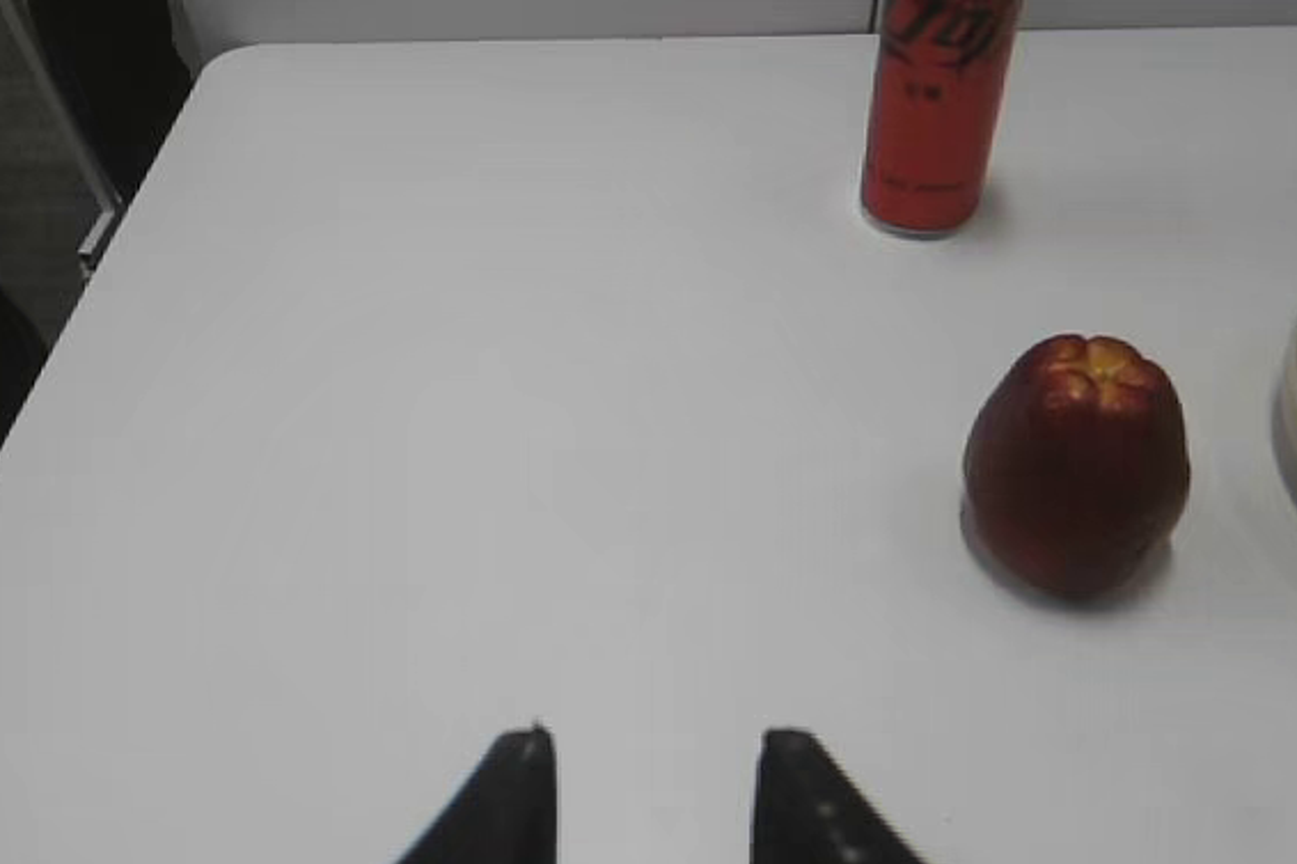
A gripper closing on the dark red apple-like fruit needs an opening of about 6.9 cm.
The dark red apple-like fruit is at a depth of 34.4 cm.
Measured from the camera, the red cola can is 46.6 cm away.
